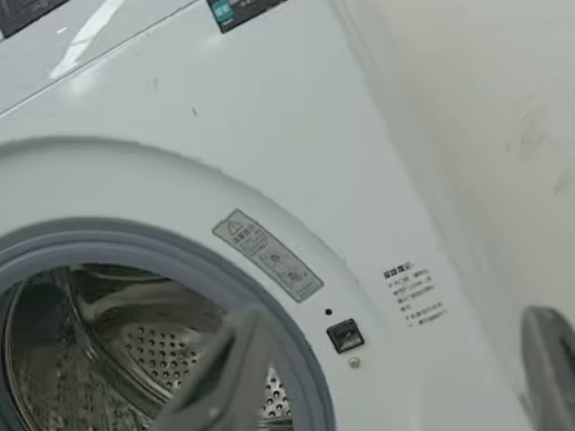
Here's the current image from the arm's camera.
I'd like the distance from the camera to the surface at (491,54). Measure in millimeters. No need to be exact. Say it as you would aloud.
nine hundred thirty millimetres

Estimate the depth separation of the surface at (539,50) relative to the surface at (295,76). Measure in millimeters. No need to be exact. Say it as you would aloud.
four hundred ninety-five millimetres

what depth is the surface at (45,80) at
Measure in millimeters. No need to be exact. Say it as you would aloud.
four hundred sixty-three millimetres

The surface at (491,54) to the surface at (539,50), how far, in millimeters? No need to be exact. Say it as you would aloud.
sixty-eight millimetres

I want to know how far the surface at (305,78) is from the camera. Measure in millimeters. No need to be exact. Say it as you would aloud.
four hundred seventeen millimetres

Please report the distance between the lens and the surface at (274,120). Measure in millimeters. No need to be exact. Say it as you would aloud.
four hundred twenty-seven millimetres

